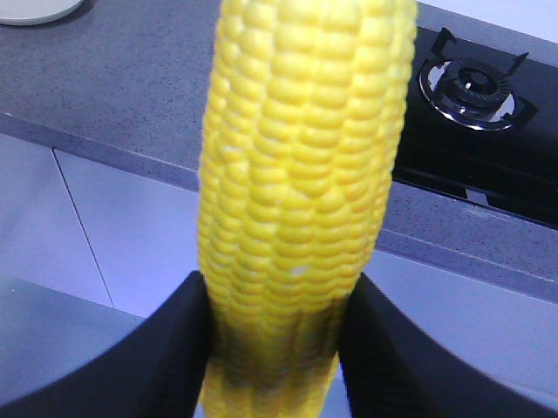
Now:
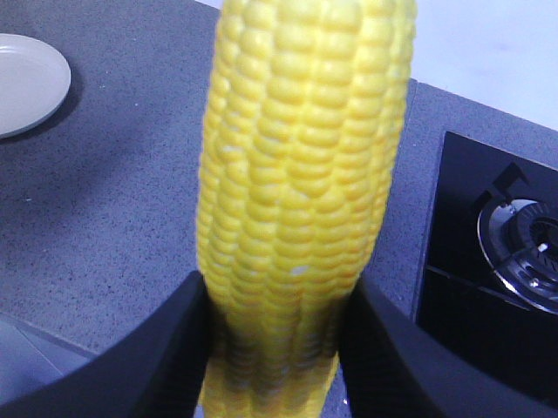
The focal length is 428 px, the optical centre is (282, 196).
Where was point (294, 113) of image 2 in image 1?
moved
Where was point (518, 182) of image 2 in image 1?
[451, 49]
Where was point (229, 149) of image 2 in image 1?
moved
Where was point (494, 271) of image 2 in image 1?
[433, 105]
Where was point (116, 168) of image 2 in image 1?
[136, 42]
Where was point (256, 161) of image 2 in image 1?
moved
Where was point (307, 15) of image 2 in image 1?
moved
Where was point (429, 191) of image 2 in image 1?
hidden
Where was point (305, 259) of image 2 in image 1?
moved
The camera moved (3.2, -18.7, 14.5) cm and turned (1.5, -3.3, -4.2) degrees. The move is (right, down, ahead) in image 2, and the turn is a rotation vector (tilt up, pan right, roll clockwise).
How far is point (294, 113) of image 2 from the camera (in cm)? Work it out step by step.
Same point in image 1: it moved, so can't triangulate
Depth ≈ 7.8 cm
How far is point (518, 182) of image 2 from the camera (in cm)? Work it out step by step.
Same point in image 1: (451, 49)
Lens distortion: small
Without the rotation = (451, 49) rotated by (-1.5, 3.3, 4.2) degrees = (489, 72)
Parallax in y = 72 - 182 = -110 px
Pixels from centre = 72 - 196 = -124 px
Depth = (focal length · move down - pixels from centre · move ahead) / parallax = (428 · (-18.7) - (-124) · 14.5) / (-110) = (-8003.6 - (-1798)) / (-110) = -6205.6 / (-110) = 56.4 cm
